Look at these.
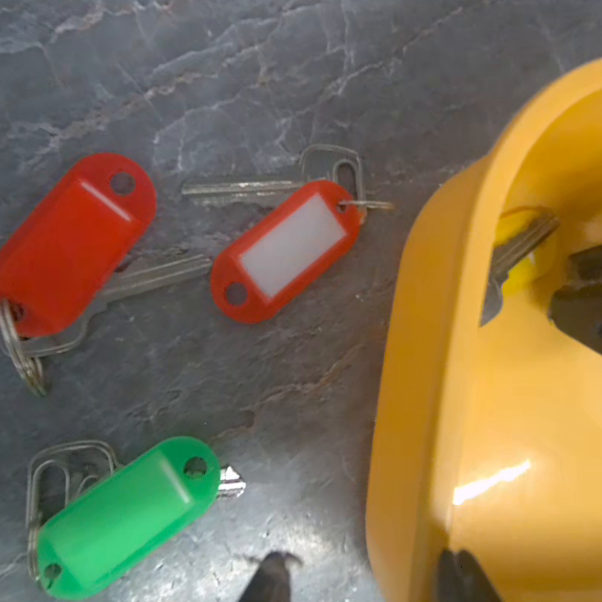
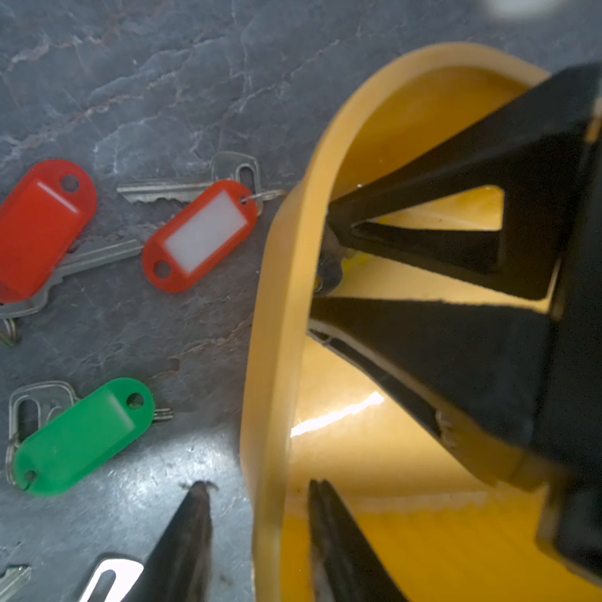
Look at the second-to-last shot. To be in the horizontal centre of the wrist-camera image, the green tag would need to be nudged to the right.
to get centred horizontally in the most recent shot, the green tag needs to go right.
